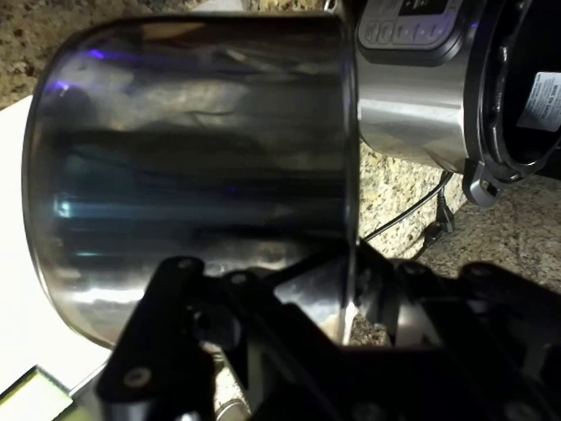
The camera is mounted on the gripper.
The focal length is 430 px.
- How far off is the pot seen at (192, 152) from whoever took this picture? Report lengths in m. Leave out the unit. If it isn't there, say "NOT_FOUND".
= 0.143
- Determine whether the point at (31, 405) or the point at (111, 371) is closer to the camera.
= point at (111, 371)
